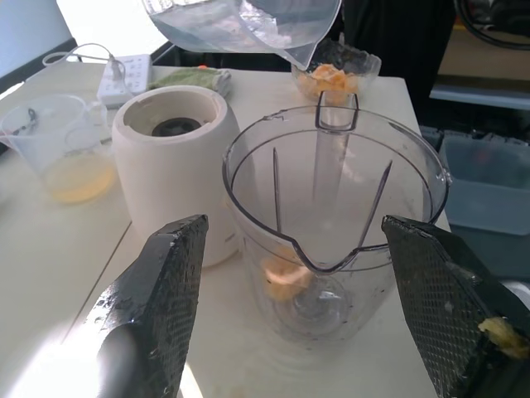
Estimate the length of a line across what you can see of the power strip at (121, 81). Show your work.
True size ≈ 9.2 cm
Opposite edges: (100, 81), (149, 81)
Size in the image = 149 - 100 = 49 px
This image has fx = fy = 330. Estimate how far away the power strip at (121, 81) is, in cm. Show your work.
Distance = focal length · true size / size in the image = 330 · 9.2 / 49 = 62.0 cm
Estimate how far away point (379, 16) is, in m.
0.93
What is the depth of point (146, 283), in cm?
6.3
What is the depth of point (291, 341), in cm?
29.8
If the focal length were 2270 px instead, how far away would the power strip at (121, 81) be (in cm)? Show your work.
Distance = focal length · true size / size in the image = 2270 · 9.2 / 49 = 426.2 cm
